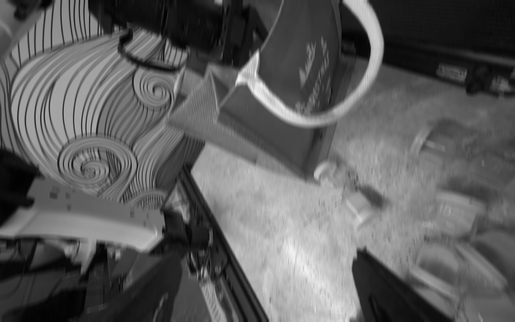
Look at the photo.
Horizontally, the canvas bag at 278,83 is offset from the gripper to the right.
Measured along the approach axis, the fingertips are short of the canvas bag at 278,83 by 15 cm.
